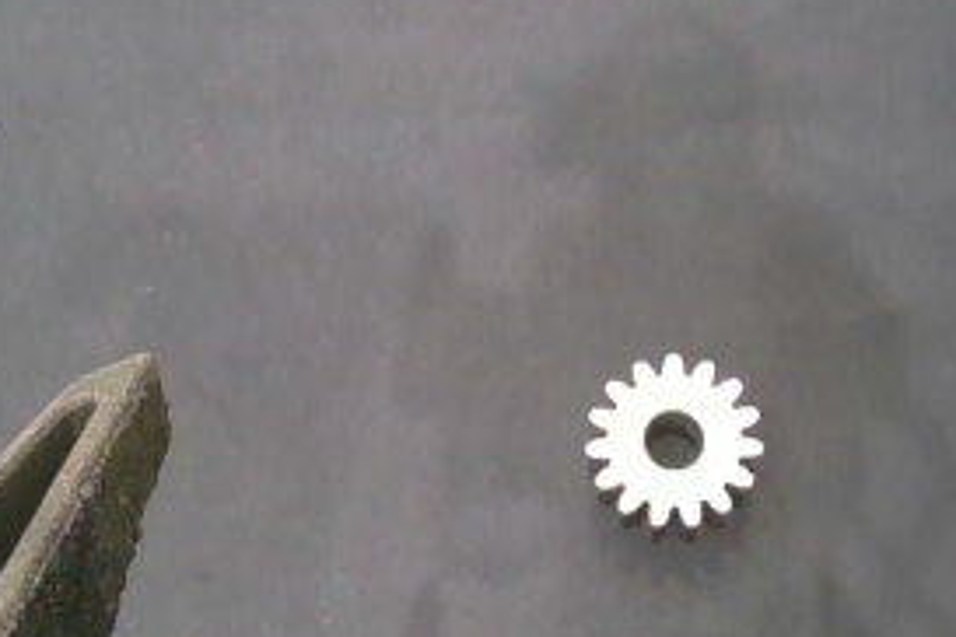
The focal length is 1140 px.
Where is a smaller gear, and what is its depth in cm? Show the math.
Position in the image: (674, 446)
Endpoints: (627, 518), (714, 379)
Span in pixels = √((714 − 627)² + (518 − 379)²) = 164 px
True span ≈ 4.1 cm
Distance from the camera = focal length × true span / span in pixels = 1140 × 4.1 / 164 = 28.5 cm
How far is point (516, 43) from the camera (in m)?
0.33
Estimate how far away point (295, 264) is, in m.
0.32
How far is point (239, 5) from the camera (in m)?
0.34
